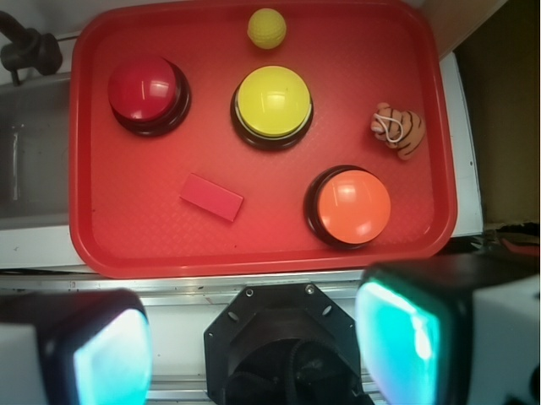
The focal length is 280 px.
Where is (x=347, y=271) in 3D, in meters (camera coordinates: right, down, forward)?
(0.092, 0.066, 0.283)

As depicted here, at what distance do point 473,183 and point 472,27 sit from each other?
0.167 metres

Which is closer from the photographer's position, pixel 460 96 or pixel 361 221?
pixel 361 221

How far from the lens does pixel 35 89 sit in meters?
0.301

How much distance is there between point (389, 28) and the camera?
12.22 inches

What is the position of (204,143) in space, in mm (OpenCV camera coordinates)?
(-56, -67, 297)

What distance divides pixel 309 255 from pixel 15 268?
324 mm

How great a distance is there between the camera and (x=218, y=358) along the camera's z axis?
264 mm

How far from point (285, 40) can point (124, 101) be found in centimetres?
18.6

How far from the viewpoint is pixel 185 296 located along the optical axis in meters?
0.275

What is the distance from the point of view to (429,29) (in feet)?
0.970

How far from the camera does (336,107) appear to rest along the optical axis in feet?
0.990

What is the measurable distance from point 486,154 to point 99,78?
0.445 meters

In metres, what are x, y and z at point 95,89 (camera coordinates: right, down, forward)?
(-0.179, -0.130, 0.299)

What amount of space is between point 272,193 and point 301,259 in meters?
0.074

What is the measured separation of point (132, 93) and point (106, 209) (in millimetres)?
123

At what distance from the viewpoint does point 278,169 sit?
11.67 inches

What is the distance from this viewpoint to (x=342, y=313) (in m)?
0.271

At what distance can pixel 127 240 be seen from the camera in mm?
289
